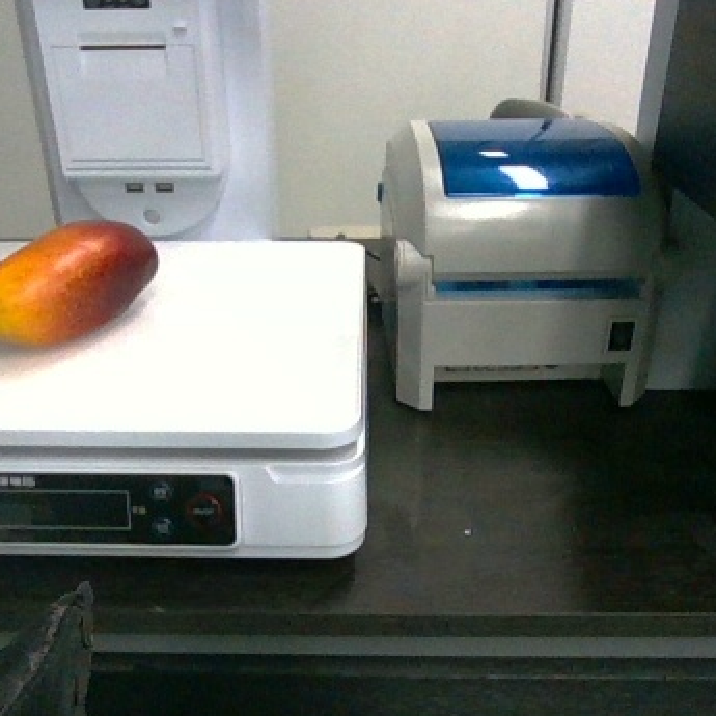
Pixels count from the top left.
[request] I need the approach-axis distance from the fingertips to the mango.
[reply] ~345mm.
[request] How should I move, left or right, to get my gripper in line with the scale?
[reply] Left.
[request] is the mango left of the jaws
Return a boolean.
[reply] True
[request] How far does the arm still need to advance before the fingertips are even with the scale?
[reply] ~311mm.
